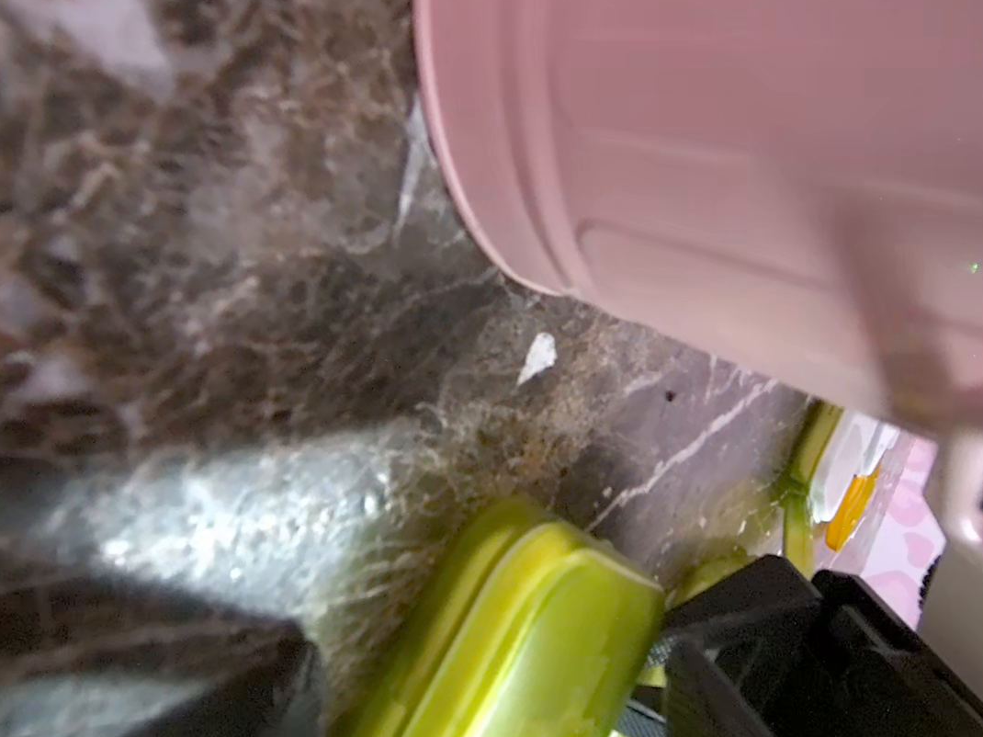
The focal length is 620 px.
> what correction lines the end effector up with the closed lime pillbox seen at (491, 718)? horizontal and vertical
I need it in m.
left by 0.000, down by 0.013
